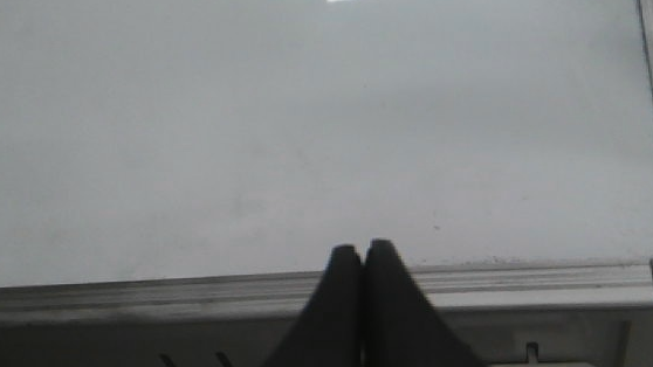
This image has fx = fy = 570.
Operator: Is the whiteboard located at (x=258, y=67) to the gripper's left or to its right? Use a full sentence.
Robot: To grasp the whiteboard located at (x=258, y=67), the jaws have to slide left.
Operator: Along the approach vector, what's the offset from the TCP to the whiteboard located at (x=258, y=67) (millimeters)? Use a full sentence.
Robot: In the gripper's forward direction, the gap from the tips to the whiteboard located at (x=258, y=67) measures 174 millimeters.
